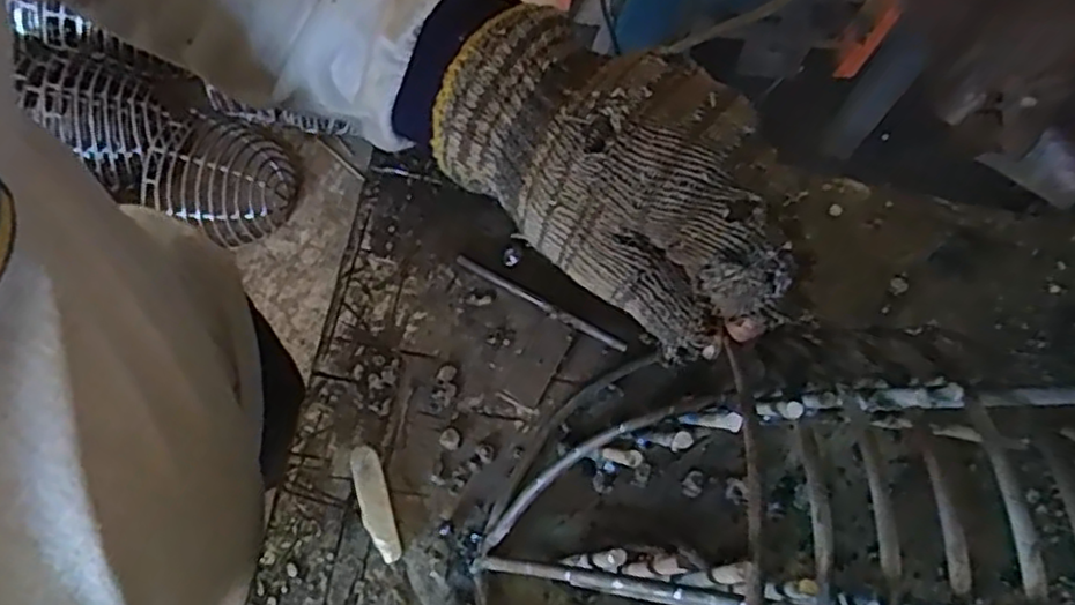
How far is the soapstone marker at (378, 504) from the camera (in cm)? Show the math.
Edge pixels: (361, 444), (390, 564)
Physical span across the view: about 5.1 cm
Span in pixels = sqrt((390 - 361)^2 + (564 - 444)^2) = 123 px
Focal length: about 780 px
Distance from the camera = focal length * physical span / span in pixels = 780 * 5.1 / 123 = 32.3 cm
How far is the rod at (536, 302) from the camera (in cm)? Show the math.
Edge pixels: (456, 260), (626, 350)
Physical span across the view: about 8.7 cm
Span in pixels = sqrt((626 - 456)^2 + (350 - 260)^2) = 192 px
Distance from the camera = focal length * physical span / span in pixels = 780 * 8.7 / 192 = 35.3 cm
